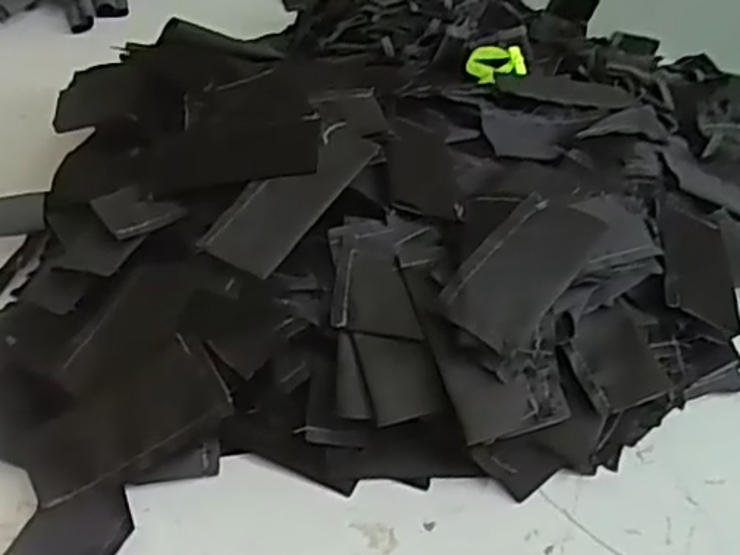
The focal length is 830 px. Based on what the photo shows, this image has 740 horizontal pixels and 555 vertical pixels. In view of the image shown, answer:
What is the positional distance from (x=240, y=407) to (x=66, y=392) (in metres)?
0.104

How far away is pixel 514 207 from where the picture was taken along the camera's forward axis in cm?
51.3

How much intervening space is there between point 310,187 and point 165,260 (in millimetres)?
98

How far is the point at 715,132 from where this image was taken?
0.750 metres

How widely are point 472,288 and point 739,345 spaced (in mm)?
224

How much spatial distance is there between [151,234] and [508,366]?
22.7cm

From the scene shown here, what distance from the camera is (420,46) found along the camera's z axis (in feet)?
2.470

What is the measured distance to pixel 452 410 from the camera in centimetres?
46.6

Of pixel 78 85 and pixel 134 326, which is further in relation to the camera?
pixel 78 85

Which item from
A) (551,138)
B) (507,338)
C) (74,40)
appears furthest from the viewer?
(74,40)

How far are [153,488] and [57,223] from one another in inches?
7.95

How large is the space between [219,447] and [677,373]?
0.289 meters

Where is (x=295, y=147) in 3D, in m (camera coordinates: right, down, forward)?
(-0.047, -0.082, 0.521)

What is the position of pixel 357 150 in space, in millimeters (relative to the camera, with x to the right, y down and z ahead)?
(-8, -78, 508)

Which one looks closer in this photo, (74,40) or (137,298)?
(137,298)

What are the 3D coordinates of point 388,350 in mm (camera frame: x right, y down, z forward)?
(10, 41, 473)

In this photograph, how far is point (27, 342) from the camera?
51.7cm

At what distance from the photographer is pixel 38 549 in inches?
16.93

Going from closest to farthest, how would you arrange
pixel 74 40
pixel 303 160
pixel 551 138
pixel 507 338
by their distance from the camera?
pixel 507 338 → pixel 303 160 → pixel 551 138 → pixel 74 40

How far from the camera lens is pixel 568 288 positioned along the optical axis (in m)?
0.484

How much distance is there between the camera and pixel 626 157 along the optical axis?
624mm

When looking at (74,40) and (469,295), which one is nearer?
(469,295)

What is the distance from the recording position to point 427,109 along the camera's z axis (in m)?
0.603
